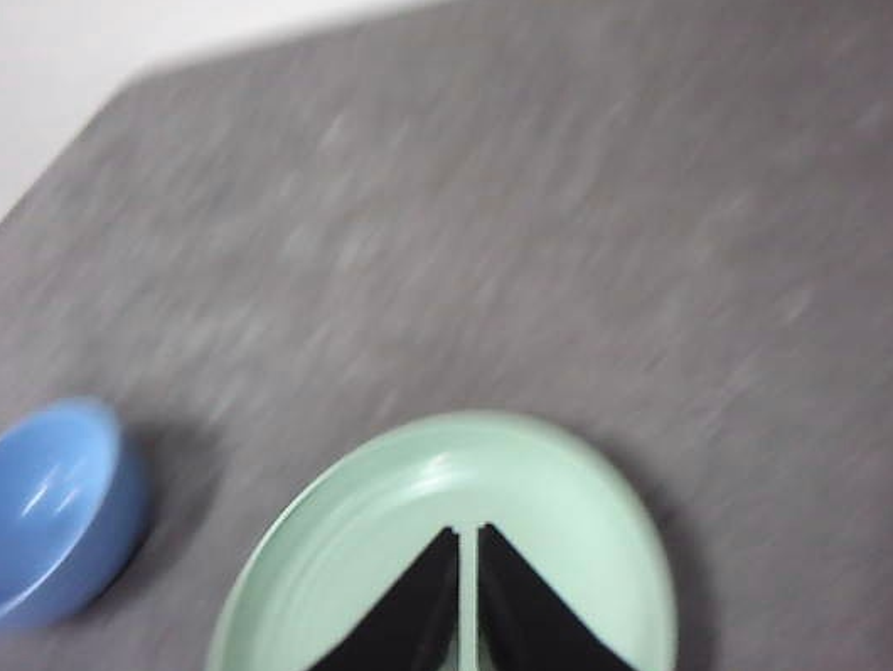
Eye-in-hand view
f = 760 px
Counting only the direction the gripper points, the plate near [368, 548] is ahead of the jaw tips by 0.20 metres.
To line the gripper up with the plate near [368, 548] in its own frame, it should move 0.05 metres to the left and 0.14 metres down.
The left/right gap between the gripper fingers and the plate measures 0.05 metres to the left.
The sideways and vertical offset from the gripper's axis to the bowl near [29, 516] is 0.27 metres to the left and 0.18 metres down.
